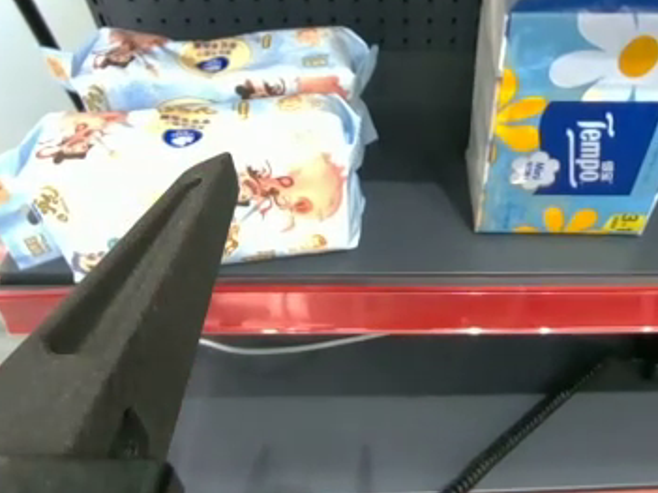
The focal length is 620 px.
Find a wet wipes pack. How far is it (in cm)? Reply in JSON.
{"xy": [132, 72], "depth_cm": 44.8}
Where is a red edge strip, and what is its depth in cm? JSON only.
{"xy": [291, 308], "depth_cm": 45.8}
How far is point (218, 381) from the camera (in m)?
0.813
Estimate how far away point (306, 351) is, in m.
0.843
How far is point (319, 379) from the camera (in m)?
0.819
